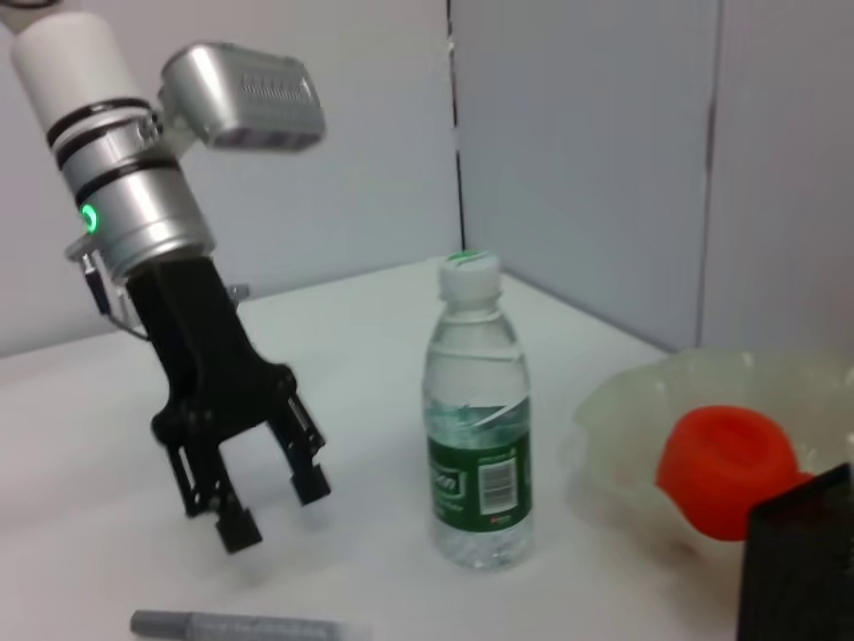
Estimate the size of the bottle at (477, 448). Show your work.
True size ≈ 18.2 cm
Edges: (473, 251), (480, 567)
Size in the image = √((480 − 473)² + (567 − 251)²) = 316 px
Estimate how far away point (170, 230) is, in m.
0.414
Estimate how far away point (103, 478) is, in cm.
58.9
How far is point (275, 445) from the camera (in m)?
0.615
